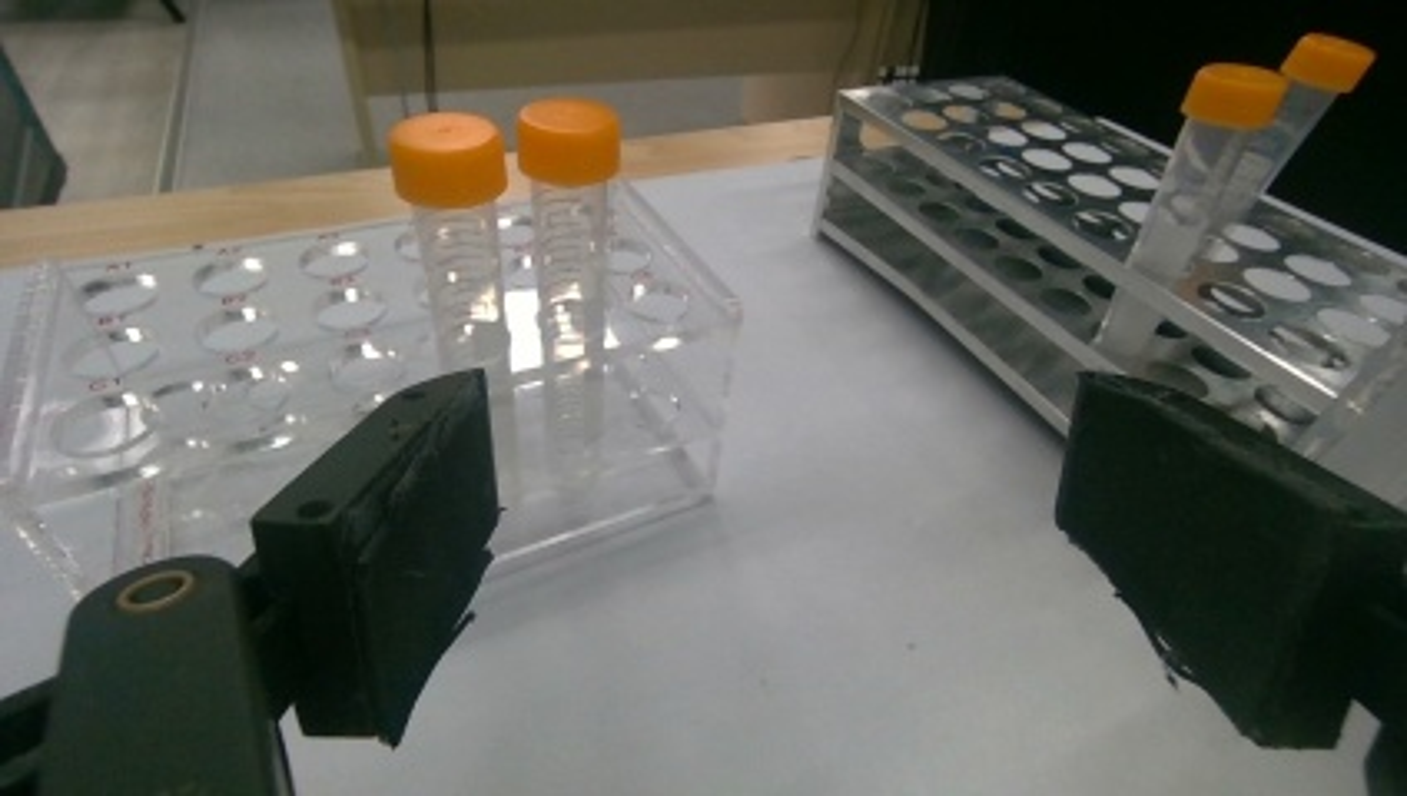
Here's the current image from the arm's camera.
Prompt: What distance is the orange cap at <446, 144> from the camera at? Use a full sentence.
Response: In camera coordinates, the orange cap at <446, 144> has a depth of 5.1 inches.

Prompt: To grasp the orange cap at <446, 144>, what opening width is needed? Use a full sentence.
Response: Side to side, the width of the orange cap at <446, 144> is about 0.8 inches.

